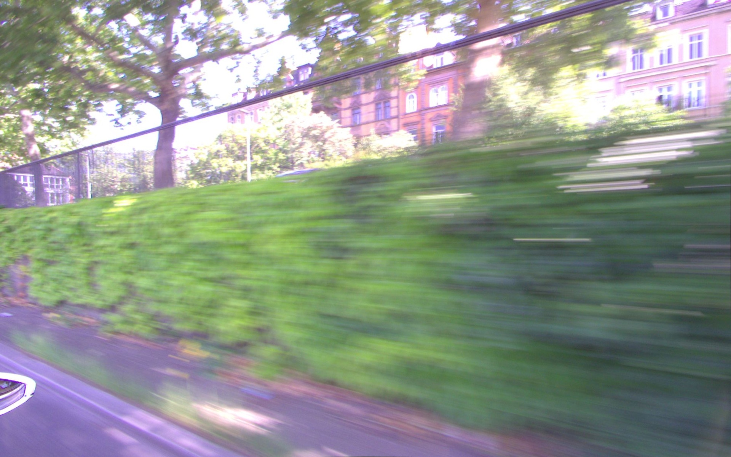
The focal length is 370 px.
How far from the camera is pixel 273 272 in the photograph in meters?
3.56

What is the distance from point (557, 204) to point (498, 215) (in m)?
0.32

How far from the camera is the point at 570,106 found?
229 cm

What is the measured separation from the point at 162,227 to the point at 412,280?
3.35 metres

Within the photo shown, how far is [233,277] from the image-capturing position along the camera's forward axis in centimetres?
412

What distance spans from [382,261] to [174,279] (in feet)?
9.07

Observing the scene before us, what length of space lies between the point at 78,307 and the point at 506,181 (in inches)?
265

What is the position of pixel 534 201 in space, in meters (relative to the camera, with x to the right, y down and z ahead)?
(0.99, -0.19, 2.20)

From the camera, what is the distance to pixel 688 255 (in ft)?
5.58

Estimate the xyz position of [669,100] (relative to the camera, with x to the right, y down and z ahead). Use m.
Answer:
(1.82, -0.78, 2.25)

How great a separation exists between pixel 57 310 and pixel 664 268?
27.2 ft

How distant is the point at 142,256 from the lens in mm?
4896

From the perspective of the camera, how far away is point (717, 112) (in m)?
1.92

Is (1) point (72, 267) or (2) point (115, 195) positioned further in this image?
(1) point (72, 267)

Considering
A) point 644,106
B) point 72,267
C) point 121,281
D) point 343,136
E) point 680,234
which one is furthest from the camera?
point 72,267

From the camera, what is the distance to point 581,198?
206cm

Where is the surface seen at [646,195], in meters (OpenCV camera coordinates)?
(1.46, -0.20, 1.95)

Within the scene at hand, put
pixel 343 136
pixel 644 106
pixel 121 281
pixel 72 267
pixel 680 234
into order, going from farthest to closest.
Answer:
1. pixel 72 267
2. pixel 121 281
3. pixel 343 136
4. pixel 644 106
5. pixel 680 234

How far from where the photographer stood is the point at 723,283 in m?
1.63

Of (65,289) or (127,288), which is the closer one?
(127,288)

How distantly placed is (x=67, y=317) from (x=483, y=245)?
648cm

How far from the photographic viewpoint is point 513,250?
235 cm

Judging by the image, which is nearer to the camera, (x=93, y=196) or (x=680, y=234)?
(x=680, y=234)
